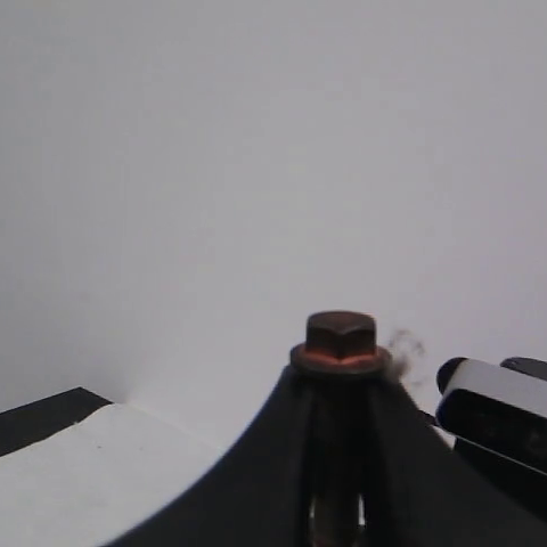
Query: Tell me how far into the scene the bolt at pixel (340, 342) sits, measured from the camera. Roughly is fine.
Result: 10 cm.
